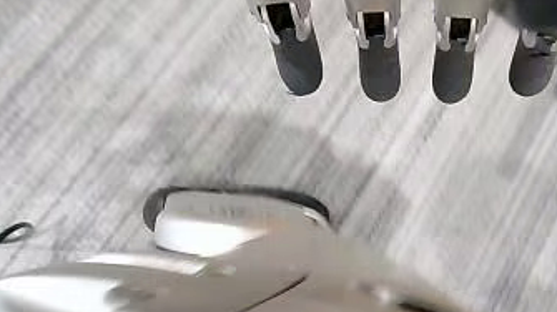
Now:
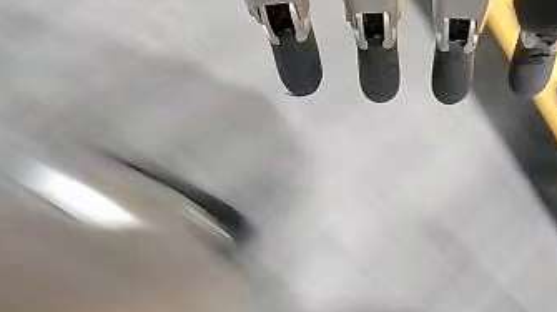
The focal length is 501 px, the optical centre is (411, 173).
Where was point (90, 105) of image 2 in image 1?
[160, 132]
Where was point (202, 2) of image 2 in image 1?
[227, 4]
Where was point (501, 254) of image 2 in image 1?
out of view
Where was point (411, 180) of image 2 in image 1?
[479, 118]
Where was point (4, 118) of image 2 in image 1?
[91, 165]
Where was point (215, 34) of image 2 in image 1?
[249, 31]
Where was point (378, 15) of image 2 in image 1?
on the gripper
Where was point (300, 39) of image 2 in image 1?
on the gripper
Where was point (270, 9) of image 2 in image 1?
on the gripper
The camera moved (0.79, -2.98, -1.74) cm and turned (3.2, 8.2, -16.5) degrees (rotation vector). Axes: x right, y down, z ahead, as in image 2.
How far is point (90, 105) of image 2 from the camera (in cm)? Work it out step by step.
Match in image 1: (160, 132)
Lens distortion: small
With the camera's turn undone = (160, 132) rotated by (-3.2, -8.2, 16.5) degrees = (87, 72)
Shift in y = 72 − 105 = -33 px
Pixels from centre = 72 − 173 = -101 px
Depth = (focal length × move down − pixels from centre × move ahead) / shift = (501 × (-2.98) − (-101) × (-1.74)) / (-33) = (-1492.98 − 175.74) / (-33) = -1668.72 / (-33) = 50.6 cm
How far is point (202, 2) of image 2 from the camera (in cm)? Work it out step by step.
Match in image 1: (227, 4)
Lens distortion: small
With the camera's turn undone = (227, 4) rotated by (-3.2, -8.2, 16.5) degrees = (202, -31)
Shift in y = -31 − 2 = -33 px
Pixels from centre = -31 − 173 = -204 px
Depth = (focal length × move down − pixels from centre × move ahead) / shift = (501 × (-2.98) − (-204) × (-1.74)) / (-33) = (-1492.98 − 354.96) / (-33) = -1847.94 / (-33) = 56.0 cm
